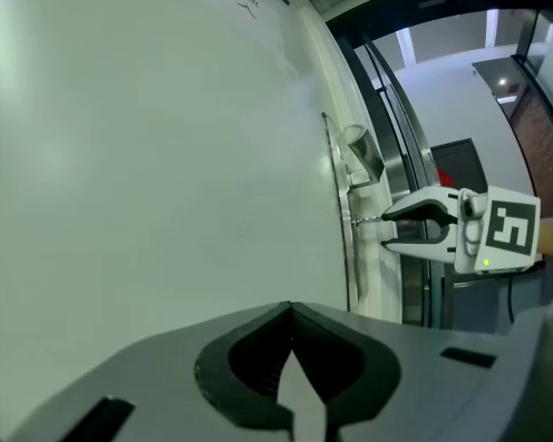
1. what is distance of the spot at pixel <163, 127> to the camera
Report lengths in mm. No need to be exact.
77 mm
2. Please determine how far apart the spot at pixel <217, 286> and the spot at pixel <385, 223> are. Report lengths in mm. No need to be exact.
321 mm
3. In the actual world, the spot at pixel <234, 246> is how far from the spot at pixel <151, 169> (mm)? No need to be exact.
63 mm
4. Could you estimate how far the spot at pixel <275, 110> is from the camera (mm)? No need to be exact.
160 mm
